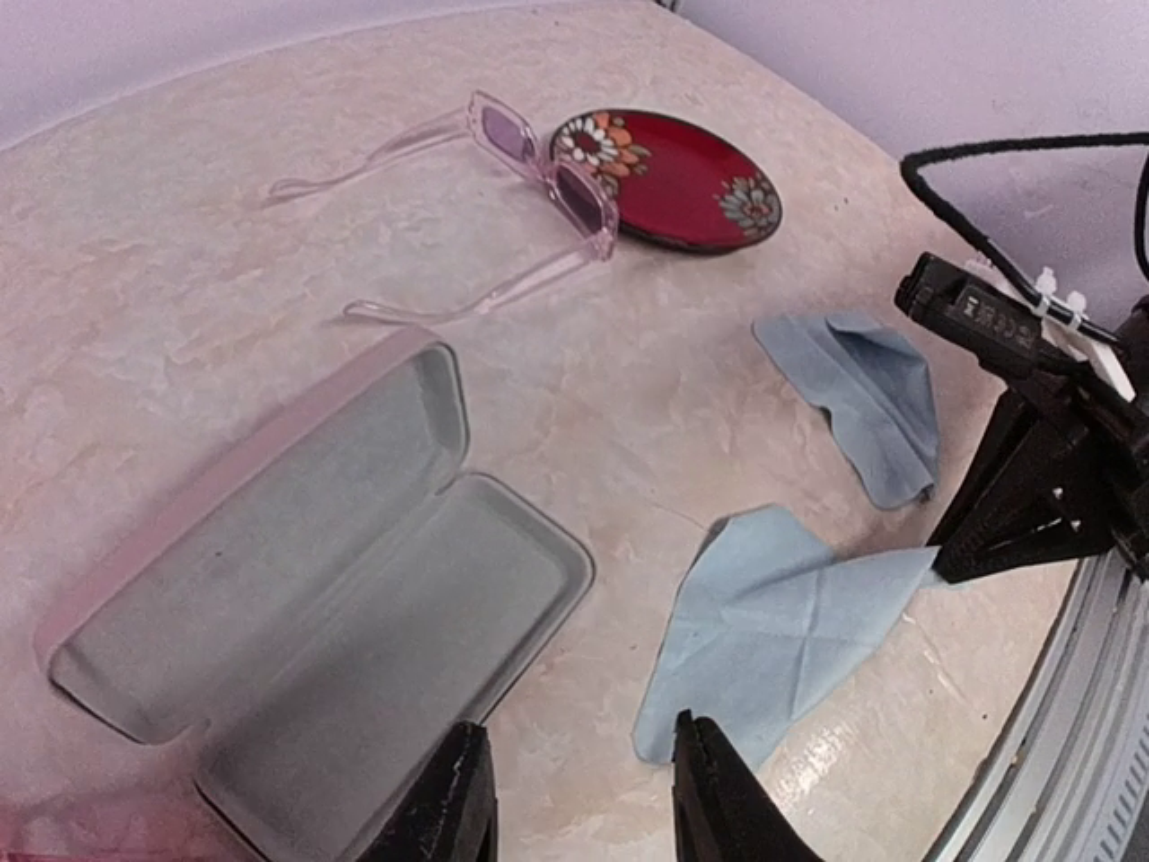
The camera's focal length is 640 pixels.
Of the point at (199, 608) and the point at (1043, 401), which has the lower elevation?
The point at (199, 608) is lower.
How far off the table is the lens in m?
It's 0.231 m up.
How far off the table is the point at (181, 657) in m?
Its height is 0.027 m.
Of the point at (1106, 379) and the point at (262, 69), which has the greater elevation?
It's the point at (1106, 379).
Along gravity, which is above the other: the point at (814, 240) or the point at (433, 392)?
It's the point at (433, 392).
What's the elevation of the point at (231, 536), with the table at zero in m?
It's 0.051 m up.
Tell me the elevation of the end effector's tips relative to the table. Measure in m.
I'd estimate 0.127 m.
